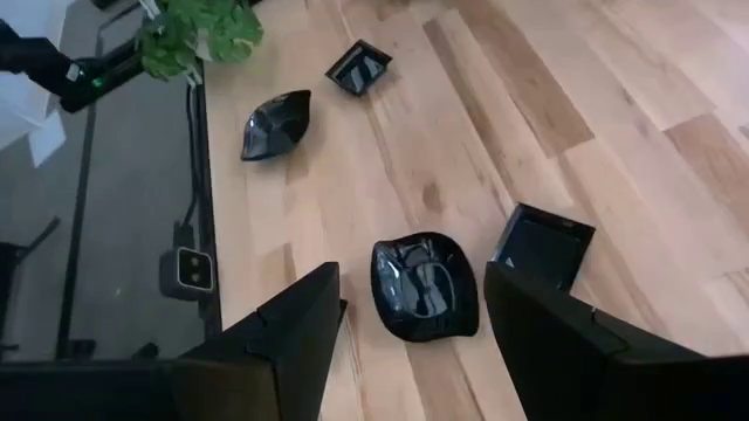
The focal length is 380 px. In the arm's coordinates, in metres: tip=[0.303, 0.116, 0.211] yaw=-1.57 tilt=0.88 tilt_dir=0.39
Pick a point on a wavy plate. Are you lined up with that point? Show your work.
Wavy plate: pixel (424, 287)
Going straight down, the gripper lands at: (512, 343)
Offset right in the image ≈ -0.061 m
Offset up in the image ≈ 0.044 m
Image right, in the arm's axes = (cos(yaw), sin(yaw)) = (cos(-1.57), sin(-1.57)) = (0.001, -1.000)
Image up, in the arm's axes = (-sin(yaw), cos(yaw)) = (1.000, 0.001)
Move = offset right × image right + offset up × image up = -0.061 × (0.001, -1.000) + 0.044 × (1.000, 0.001) = (0.044, 0.061) m
Target = tip + move = (0.303, 0.116) + (0.044, 0.061) = (0.347, 0.177) m
Distance to move = √(0.044² + 0.061²) = 0.075 m
Lined up (within 0.02 m)? 0.075 ≥ 0.02, so no
